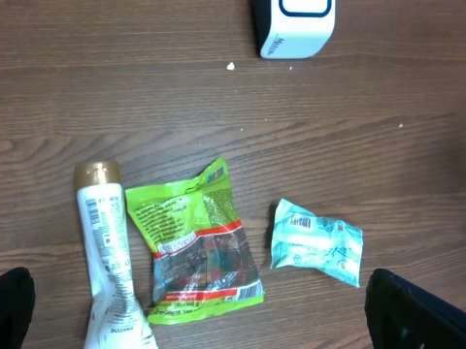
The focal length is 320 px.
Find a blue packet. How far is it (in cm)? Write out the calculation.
Position in the image: (316, 241)
Edges: (273, 232), (362, 252)
Apparent size = sqrt((362 - 273)^2 + (252 - 232)^2) = 91 px
Actual size: about 10.6 cm
Distance = focal length * actual size / apparent size = 320 * 10.6 / 91 = 37.3 cm
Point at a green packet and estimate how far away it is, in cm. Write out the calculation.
Position in the image: (208, 285)
Edges: (170, 183), (209, 316)
Apparent size = sqrt((209 - 170)^2 + (316 - 183)^2) = 139 px
Actual size: about 15.3 cm
Distance = focal length * actual size / apparent size = 320 * 15.3 / 139 = 35.2 cm
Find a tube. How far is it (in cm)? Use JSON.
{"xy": [119, 329], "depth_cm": 30.5}
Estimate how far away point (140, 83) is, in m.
0.399
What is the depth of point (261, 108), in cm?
42.7
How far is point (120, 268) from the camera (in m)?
0.316
